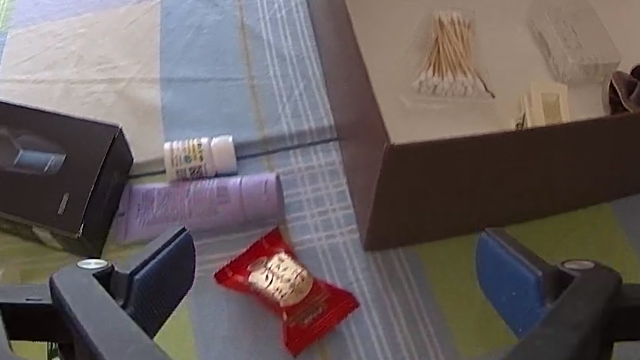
With scissors working up from the picture's bottom, which of the lilac tube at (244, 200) or the red foil sachet at (312, 306) do they reach first?
the red foil sachet
If objects were handed over in order from the top of the image to the bottom, which of the lilac tube or the red foil sachet at (312, 306) would be handed over first?
the lilac tube
